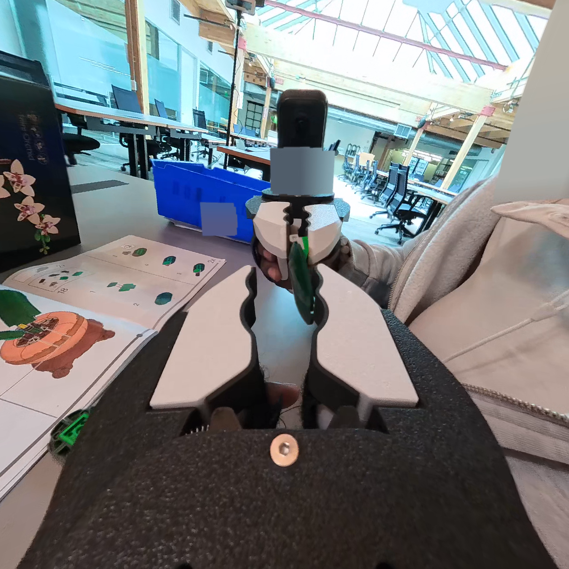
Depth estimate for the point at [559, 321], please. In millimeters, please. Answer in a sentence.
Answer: The estimated depth of the point at [559, 321] from the camera is 149 mm.
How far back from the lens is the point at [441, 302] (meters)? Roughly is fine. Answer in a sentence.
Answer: Seen from the camera, the point at [441, 302] lies at a depth of 0.23 m.
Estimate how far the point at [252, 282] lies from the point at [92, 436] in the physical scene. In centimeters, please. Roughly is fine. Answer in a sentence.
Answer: The segment joining the point at [92, 436] and the point at [252, 282] has a length of 8 cm.
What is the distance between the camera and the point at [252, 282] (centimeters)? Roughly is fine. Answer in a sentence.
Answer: The estimated depth of the point at [252, 282] from the camera is 12 cm.
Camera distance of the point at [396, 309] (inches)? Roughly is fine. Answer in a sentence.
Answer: Measured from the camera, the point at [396, 309] is 10 in away.
